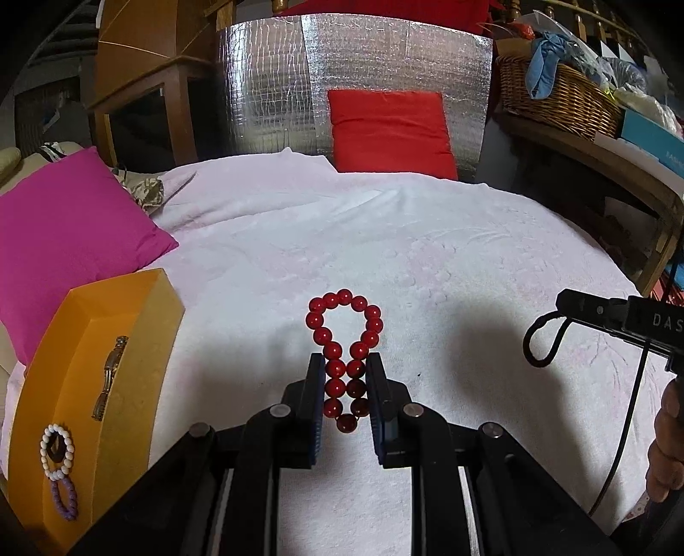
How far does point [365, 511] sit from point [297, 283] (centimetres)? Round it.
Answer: My estimate is 25 centimeters.
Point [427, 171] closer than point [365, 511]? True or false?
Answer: False
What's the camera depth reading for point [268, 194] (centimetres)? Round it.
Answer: Roughly 50 centimeters from the viewpoint.
